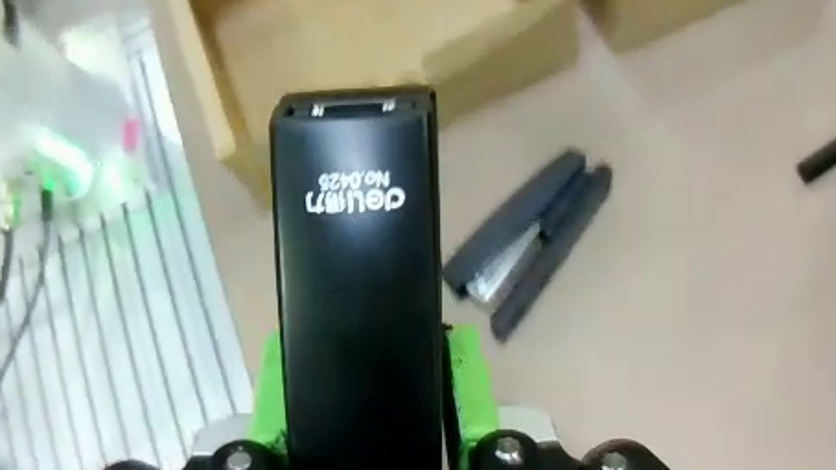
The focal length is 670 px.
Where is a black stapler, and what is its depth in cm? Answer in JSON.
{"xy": [510, 257], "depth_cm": 38.7}
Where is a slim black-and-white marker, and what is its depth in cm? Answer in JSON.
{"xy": [835, 150], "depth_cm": 35.1}
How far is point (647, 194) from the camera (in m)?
0.394
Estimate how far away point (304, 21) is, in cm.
51.6
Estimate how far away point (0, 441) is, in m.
0.637
